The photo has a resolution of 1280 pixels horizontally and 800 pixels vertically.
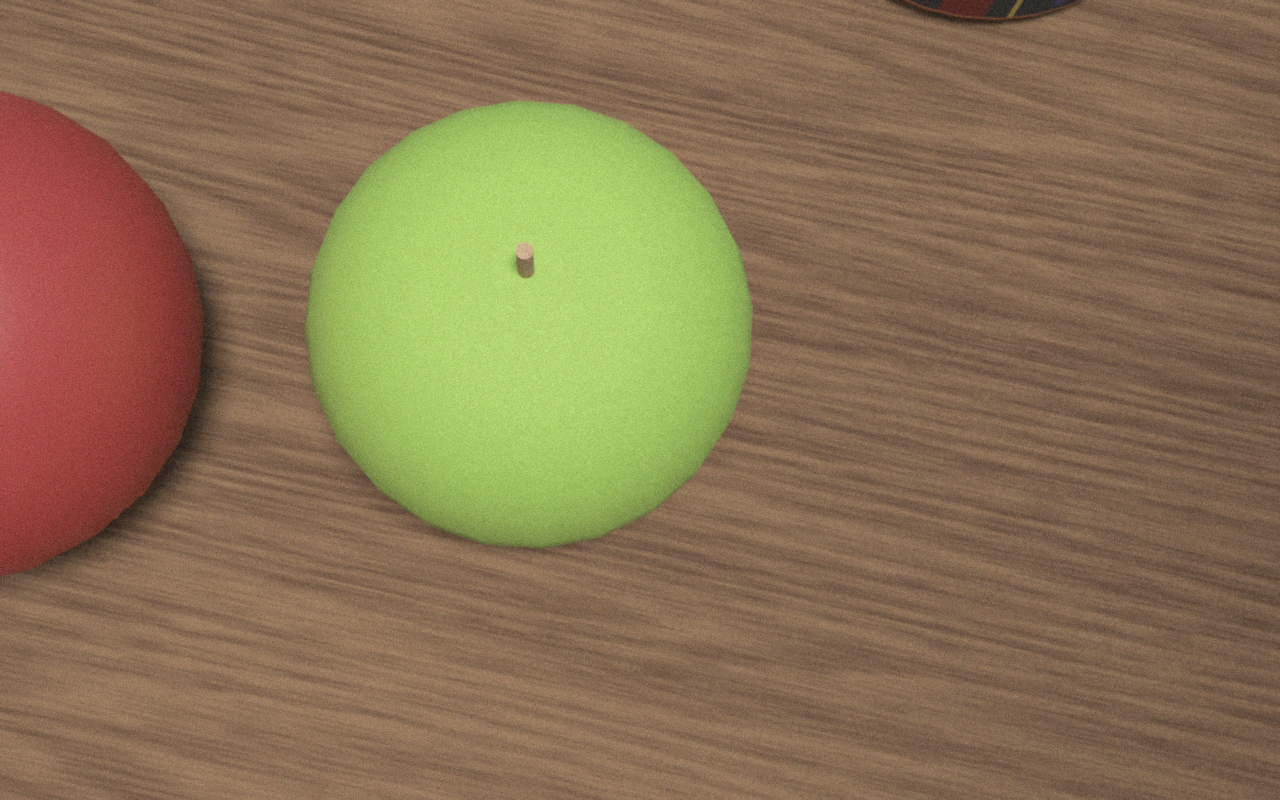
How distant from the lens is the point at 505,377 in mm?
223

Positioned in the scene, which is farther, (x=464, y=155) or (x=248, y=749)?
(x=248, y=749)

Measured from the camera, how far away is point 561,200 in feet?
0.747

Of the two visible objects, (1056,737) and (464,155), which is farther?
(1056,737)

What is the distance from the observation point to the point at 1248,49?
12.27 inches

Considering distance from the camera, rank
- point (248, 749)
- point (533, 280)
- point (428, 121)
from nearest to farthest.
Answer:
point (533, 280) → point (248, 749) → point (428, 121)

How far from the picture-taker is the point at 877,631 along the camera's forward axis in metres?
0.285

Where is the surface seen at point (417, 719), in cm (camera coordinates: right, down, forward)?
(-4.1, 5.8, 27.8)

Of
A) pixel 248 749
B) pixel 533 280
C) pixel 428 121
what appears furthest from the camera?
pixel 428 121

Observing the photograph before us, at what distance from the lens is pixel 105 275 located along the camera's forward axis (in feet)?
0.748

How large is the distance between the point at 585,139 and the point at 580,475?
0.052 meters

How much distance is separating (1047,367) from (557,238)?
0.386ft

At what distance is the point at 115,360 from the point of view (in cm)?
22.9

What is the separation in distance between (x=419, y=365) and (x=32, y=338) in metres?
0.055

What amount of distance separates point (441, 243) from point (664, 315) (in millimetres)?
35

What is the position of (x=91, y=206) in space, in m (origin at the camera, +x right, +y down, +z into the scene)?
(-0.083, -0.029, 0.230)

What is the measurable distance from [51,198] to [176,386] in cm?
3.6

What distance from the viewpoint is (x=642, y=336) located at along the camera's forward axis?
8.94 inches

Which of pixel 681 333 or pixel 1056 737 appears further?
pixel 1056 737

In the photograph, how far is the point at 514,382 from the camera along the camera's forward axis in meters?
0.223

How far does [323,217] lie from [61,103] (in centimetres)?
5.6

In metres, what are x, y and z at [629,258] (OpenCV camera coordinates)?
(-0.002, -0.021, 0.227)

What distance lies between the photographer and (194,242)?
293 mm
